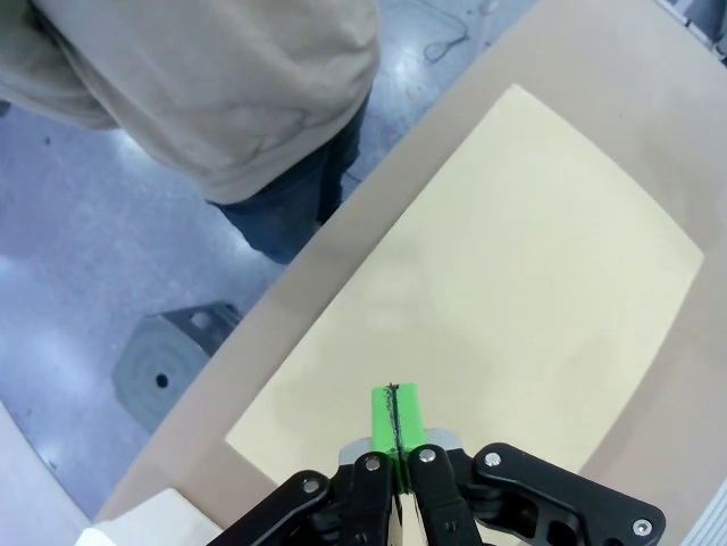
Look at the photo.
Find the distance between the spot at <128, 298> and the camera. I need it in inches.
54.5 inches.
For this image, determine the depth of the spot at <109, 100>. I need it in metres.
0.336 metres.
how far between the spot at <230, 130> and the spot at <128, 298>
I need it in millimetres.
1250 millimetres.
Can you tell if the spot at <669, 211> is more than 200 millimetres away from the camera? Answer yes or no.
Yes.
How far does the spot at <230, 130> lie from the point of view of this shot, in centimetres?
40.5 centimetres.
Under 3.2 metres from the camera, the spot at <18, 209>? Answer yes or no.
Yes.
